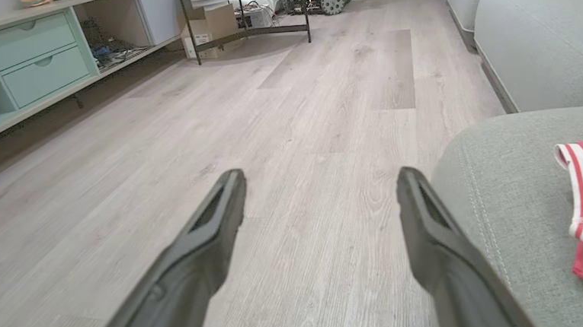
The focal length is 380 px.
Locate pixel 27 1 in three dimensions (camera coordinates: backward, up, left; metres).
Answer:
(-1.797, 0.772, 1.254)

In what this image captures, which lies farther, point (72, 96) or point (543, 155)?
point (72, 96)

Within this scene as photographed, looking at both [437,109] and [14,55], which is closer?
[437,109]

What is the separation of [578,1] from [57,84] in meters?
1.95

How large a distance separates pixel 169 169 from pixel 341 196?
2.004ft

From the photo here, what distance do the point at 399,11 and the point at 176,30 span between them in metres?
1.67

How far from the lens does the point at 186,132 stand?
154.0 centimetres

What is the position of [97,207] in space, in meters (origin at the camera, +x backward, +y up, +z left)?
(-1.192, -0.127, 0.573)

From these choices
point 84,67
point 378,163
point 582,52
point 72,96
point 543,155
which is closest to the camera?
point 543,155

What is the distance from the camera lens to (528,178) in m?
0.38

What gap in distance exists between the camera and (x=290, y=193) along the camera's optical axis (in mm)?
1055

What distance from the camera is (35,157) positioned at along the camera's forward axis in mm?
1622

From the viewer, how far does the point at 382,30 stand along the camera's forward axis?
240.1cm

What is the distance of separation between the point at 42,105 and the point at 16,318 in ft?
3.43

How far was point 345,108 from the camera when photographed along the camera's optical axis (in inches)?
57.79

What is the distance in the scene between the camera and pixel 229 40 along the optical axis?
2.48m

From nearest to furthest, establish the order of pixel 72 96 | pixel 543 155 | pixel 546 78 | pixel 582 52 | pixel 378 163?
pixel 543 155 < pixel 582 52 < pixel 546 78 < pixel 378 163 < pixel 72 96

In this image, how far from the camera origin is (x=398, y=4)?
304.7 centimetres

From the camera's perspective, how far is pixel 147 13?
2175 mm

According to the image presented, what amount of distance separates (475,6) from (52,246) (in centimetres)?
180.1

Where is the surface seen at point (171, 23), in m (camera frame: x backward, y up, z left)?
(-2.391, 0.890, 0.758)

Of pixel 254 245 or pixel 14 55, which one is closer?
pixel 254 245

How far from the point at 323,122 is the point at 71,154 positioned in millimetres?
1003
